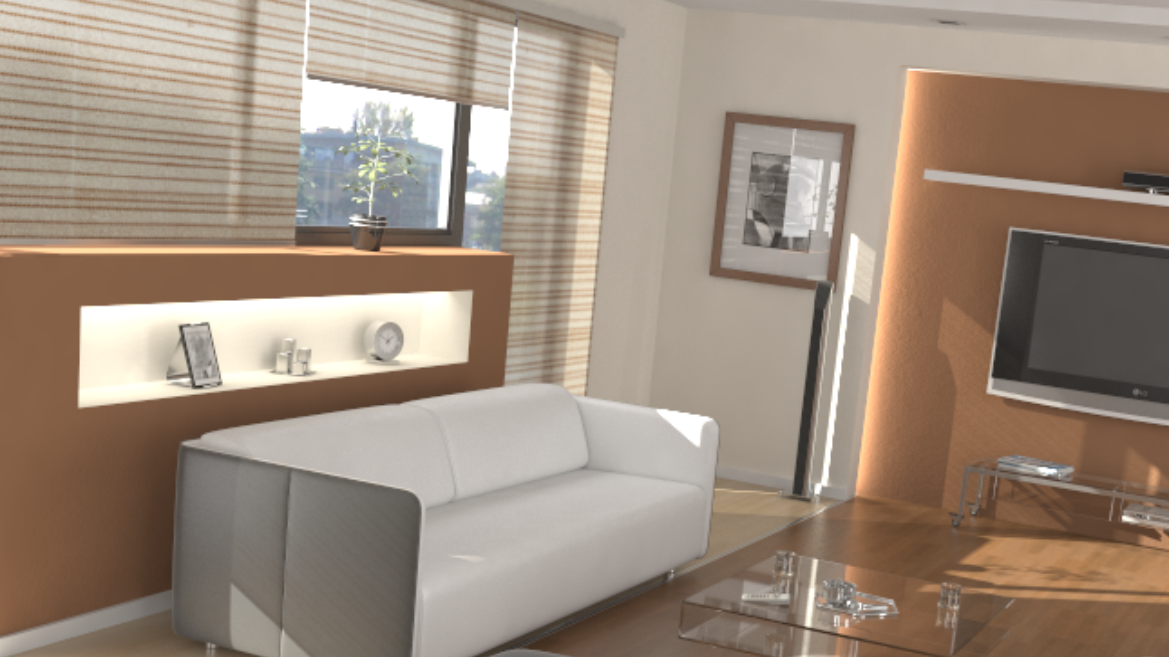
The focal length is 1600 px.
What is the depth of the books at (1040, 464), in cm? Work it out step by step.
Opposite edges: (997, 458), (1073, 472)
Physical size ≈ 40.0 cm
Size in pixels = √((1073 - 997)² + (472 - 458)²) = 77 px
Depth = focal length × physical size / size in pixels = 1600 × 40.0 / 77 = 831.2 cm
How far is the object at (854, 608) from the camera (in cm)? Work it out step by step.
Opposite edges: (816, 605), (897, 609)
Physical size ≈ 27.2 cm
Size in pixels = √((897 - 816)² + (609 - 605)²) = 81 px
Depth = focal length × physical size / size in pixels = 1600 × 27.2 / 81 = 537.3 cm
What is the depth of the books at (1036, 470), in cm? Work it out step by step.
Opposite edges: (998, 466), (1073, 473)
Physical size ≈ 39.0 cm
Size in pixels = √((1073 - 998)² + (473 - 466)²) = 75 px
Depth = focal length × physical size / size in pixels = 1600 × 39.0 / 75 = 832.0 cm
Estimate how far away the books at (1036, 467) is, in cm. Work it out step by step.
Opposite edges: (997, 460), (1073, 473)
Physical size ≈ 39.9 cm
Size in pixels = √((1073 - 997)² + (473 - 460)²) = 77 px
Depth = focal length × physical size / size in pixels = 1600 × 39.9 / 77 = 829.1 cm
